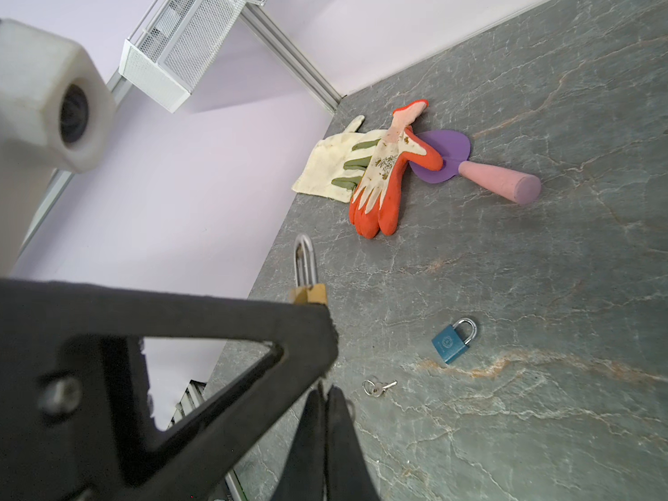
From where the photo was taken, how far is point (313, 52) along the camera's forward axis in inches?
27.04

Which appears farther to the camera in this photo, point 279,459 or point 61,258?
point 61,258

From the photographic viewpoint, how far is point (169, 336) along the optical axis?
0.239 ft

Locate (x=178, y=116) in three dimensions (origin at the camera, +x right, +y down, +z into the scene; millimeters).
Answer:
(-314, -256, 587)

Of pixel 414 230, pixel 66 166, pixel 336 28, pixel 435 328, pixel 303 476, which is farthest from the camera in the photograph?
pixel 336 28

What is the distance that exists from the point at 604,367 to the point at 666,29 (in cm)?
29.2

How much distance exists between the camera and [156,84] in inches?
18.86

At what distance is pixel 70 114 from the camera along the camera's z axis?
0.301 ft

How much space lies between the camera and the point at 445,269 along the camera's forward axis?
0.336 metres

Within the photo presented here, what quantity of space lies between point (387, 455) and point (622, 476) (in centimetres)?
17.0

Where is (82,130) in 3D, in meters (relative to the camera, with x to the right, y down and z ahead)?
(-0.087, -0.039, 0.099)

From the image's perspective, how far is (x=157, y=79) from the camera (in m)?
0.460

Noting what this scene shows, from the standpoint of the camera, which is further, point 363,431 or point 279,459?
point 363,431

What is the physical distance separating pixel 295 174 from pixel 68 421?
2.333 feet

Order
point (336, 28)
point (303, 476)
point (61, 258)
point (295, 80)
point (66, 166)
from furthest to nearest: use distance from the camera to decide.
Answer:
point (295, 80) > point (336, 28) > point (61, 258) > point (66, 166) > point (303, 476)

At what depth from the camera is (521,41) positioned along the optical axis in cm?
39.2

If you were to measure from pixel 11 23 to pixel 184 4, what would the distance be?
0.588 m

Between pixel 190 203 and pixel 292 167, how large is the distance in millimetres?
252

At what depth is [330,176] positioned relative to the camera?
59.4 cm

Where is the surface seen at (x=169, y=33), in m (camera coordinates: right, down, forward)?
(-0.305, -0.377, 0.528)

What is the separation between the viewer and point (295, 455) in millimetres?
70

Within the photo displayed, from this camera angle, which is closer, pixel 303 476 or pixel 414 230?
pixel 303 476

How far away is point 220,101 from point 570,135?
61.5 centimetres
